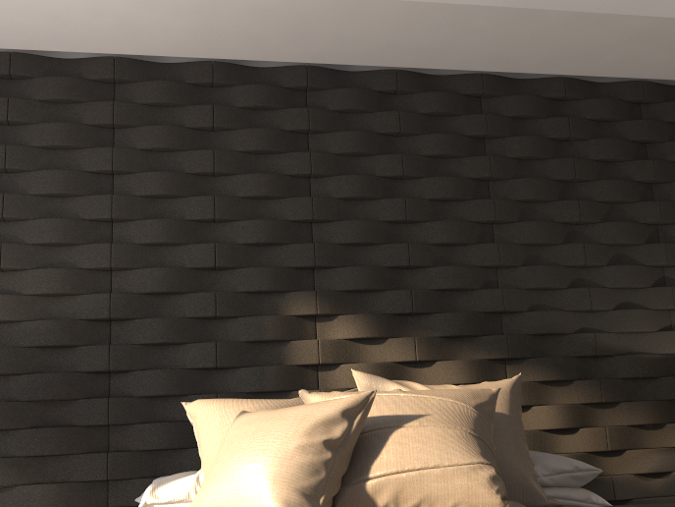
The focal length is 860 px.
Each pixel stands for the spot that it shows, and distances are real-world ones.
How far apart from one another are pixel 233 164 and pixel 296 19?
64 centimetres

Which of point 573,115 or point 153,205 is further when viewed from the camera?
point 573,115

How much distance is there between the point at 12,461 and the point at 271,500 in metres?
1.42

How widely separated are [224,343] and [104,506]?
28.8 inches

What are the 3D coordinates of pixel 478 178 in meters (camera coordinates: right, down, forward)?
(0.62, -0.33, 3.78)

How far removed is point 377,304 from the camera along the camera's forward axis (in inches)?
140

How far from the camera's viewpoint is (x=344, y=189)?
364 centimetres

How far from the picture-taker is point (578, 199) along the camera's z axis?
3.85m

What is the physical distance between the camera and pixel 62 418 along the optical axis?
326 cm

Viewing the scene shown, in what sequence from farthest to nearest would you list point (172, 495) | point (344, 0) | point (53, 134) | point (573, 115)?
1. point (573, 115)
2. point (53, 134)
3. point (344, 0)
4. point (172, 495)

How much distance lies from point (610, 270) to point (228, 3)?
1.97m

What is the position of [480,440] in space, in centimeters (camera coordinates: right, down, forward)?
(41, 54, 247)

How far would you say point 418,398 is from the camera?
8.43 feet

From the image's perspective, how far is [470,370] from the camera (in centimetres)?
352

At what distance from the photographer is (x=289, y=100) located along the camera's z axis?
372 centimetres

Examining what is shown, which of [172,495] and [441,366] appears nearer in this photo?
[172,495]

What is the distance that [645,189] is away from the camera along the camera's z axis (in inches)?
154

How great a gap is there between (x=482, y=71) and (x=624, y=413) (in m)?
1.66

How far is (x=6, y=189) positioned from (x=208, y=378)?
108 cm

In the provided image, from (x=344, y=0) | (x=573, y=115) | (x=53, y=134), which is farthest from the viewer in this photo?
(x=573, y=115)

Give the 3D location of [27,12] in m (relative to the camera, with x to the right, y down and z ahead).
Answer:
(-1.15, -0.90, 3.28)

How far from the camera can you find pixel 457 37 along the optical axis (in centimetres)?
358

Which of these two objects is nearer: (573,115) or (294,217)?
(294,217)
